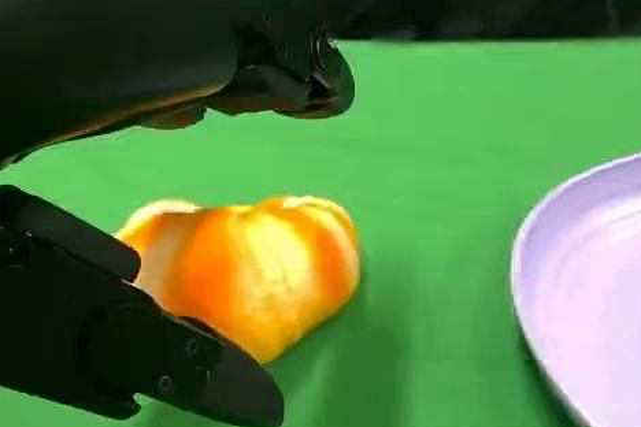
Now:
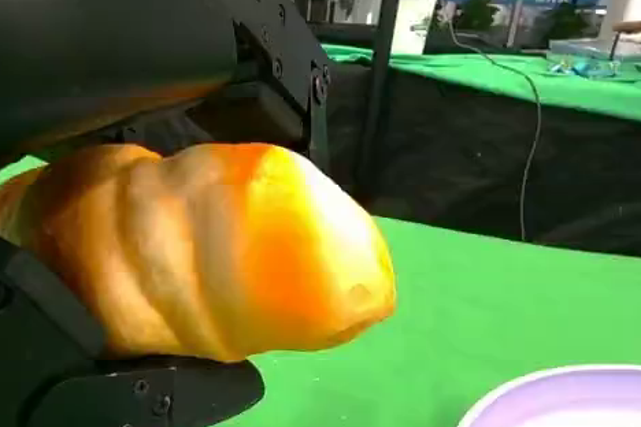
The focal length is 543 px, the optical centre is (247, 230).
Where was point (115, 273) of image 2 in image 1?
moved
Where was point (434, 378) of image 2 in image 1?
[503, 187]
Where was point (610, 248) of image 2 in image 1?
out of view
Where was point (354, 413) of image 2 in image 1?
[429, 228]
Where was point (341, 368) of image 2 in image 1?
[415, 193]
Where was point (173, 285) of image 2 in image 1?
moved
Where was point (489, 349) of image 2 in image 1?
[557, 153]
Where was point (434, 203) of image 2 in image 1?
[508, 12]
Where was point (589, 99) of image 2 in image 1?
out of view
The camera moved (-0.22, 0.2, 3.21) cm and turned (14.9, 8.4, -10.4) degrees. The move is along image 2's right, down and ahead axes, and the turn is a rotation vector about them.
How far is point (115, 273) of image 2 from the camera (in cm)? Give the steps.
In image 1: it moved, so can't triangulate
Depth by eye ≈ 9.1 cm
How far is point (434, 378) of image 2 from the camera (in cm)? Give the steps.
In image 1: (503, 187)
Lens distortion: small
With the camera's turn undone = (503, 187) rotated by (-14.9, -8.4, 10.4) degrees = (407, 366)
Parallax in x = 407 − 434 = -27 px
Pixels from centre = 407 − 247 = 160 px
Depth = (focal length × move right − pixels from centre × move ahead) / parallax = (543 × (-0.22) − 160 × 3.21) / (-27) = (-119.46 − 513.6) / (-27) = -633.06 / (-27) = 23.4 cm
